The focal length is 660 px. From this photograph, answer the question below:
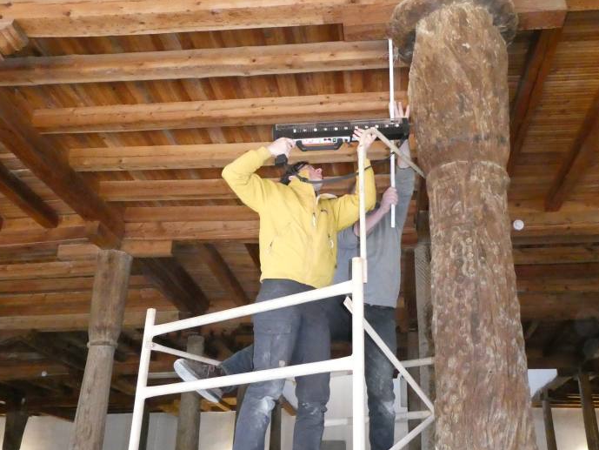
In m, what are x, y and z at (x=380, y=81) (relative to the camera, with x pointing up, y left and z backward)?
(1.26, -0.71, -5.80)

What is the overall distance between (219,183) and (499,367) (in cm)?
514

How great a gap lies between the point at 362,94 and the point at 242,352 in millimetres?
2860

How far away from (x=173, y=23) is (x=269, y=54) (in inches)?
35.0

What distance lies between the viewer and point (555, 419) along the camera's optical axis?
18.3 metres

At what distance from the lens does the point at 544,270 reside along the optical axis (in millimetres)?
9891

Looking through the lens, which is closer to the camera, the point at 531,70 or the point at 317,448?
the point at 317,448

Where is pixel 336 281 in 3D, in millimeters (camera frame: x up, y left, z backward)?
(-351, -229, -4107)

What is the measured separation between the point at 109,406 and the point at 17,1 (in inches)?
697

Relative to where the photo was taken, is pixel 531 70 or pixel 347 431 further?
pixel 347 431

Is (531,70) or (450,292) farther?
(531,70)

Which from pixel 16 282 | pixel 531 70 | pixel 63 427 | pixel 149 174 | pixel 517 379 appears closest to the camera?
pixel 517 379

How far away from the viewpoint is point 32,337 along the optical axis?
12.4 m

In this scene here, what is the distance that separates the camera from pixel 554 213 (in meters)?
7.62

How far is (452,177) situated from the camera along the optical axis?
3227 millimetres

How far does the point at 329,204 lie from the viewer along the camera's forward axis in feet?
13.1

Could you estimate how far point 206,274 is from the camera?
33.7 feet

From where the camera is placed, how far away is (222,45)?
5.58 meters

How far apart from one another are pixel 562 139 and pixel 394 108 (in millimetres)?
3239

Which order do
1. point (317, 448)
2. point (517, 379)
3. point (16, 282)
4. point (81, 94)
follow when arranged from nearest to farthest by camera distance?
1. point (517, 379)
2. point (317, 448)
3. point (81, 94)
4. point (16, 282)

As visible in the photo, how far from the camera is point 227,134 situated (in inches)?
264

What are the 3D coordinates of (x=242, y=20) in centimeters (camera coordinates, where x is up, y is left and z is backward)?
(145, 40, -476)

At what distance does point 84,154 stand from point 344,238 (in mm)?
3908
